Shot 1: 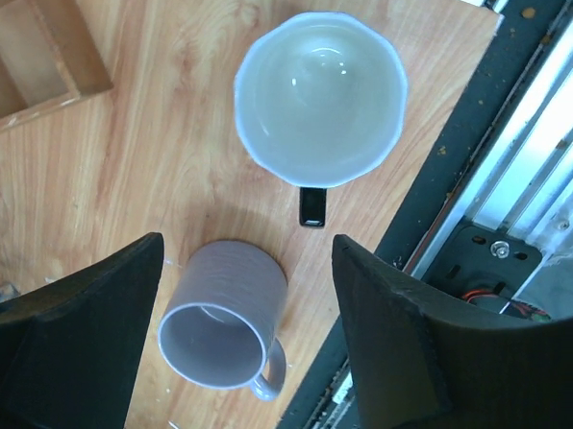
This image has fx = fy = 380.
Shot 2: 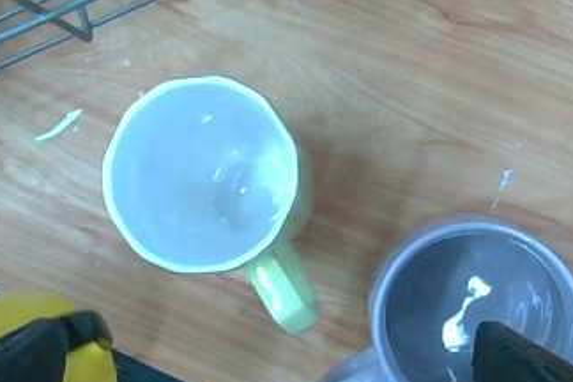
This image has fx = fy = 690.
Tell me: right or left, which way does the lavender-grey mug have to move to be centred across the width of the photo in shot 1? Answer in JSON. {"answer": "right"}
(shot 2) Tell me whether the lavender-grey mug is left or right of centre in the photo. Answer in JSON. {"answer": "right"}
